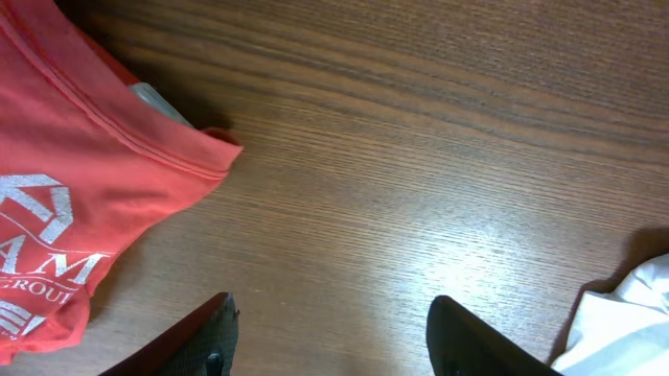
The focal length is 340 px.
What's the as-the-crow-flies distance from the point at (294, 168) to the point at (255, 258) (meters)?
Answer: about 0.070 m
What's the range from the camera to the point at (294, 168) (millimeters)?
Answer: about 204 mm
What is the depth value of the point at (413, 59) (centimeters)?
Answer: about 18.1 cm
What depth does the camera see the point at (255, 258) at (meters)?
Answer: about 0.227 m
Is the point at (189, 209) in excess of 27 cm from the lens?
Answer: no
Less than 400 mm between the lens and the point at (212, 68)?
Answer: yes
